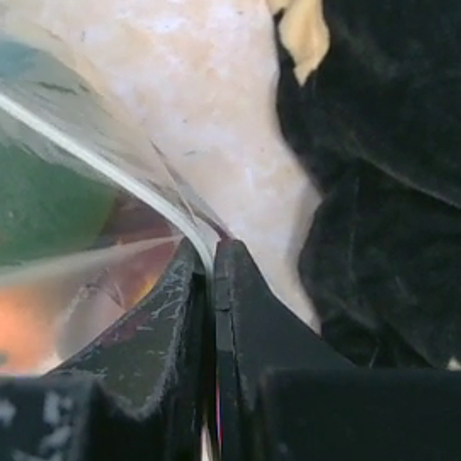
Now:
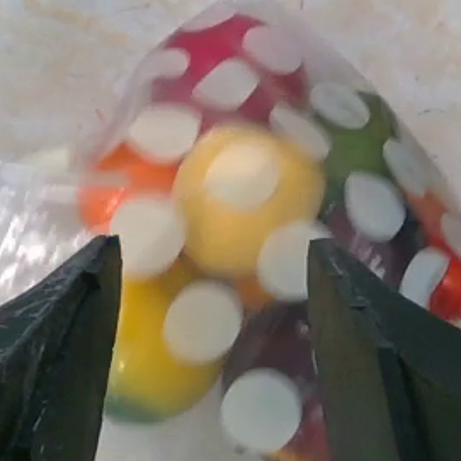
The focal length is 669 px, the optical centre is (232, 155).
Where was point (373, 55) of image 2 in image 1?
[147, 94]
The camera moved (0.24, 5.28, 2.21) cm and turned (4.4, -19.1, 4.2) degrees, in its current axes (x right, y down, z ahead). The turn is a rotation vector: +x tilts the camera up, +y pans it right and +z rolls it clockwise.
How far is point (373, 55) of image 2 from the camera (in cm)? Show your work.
Same point in image 1: (147, 94)
Lens distortion: small
With the camera's turn undone = (147, 94) rotated by (-4.4, 19.1, -4.2) degrees = (370, 144)
Parallax in y = 144 − 55 = 89 px
Pixels from centre = 144 − 155 = -11 px
Depth = (focal length × move down − pixels from centre × move ahead) / parallax = (669 × 5.28 − (-11) × 2.21) / 89 = (3532.32 − (-24.31)) / 89 = 3556.63 / 89 = 40.0 cm
